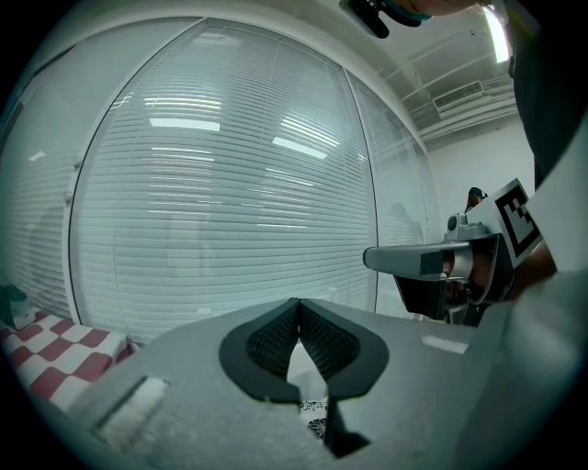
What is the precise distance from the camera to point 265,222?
0.377m

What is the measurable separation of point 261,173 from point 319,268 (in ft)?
1.151

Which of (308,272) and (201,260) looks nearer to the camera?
(201,260)

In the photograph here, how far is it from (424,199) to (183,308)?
194.2cm

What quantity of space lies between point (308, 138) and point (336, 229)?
1.193 ft

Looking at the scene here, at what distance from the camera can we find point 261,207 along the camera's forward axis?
1.220 feet

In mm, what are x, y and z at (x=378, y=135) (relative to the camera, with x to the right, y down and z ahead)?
(584, -687, 777)

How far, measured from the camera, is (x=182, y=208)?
0.273m

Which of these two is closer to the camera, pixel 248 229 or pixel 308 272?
pixel 248 229

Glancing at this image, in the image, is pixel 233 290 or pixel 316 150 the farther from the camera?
pixel 316 150

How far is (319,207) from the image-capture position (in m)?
0.471

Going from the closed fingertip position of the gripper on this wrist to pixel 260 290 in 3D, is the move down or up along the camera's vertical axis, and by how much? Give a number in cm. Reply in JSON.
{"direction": "down", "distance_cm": 10.7}

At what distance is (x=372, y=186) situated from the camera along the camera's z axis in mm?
649

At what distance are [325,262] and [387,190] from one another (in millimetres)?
606

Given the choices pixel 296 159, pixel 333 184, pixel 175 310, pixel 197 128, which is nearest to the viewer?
pixel 175 310

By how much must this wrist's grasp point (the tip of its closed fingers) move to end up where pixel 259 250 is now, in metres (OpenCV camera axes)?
(-0.107, -0.005, 0.253)

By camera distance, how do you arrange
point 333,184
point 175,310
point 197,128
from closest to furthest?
point 175,310
point 197,128
point 333,184

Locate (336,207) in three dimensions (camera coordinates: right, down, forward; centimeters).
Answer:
(15.4, -9.6, 51.3)

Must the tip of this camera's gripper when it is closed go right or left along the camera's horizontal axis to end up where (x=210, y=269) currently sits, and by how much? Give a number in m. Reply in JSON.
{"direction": "left", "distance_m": 0.215}

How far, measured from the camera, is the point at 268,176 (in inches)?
15.22

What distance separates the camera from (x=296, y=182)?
0.432m

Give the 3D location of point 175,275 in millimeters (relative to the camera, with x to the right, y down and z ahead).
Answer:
(-283, 103, 257)

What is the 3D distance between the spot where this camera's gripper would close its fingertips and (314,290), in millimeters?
363

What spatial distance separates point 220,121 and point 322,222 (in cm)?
45.8

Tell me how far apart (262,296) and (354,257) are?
15.47 inches

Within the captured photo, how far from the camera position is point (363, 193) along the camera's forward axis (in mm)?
603

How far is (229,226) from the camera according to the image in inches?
12.91
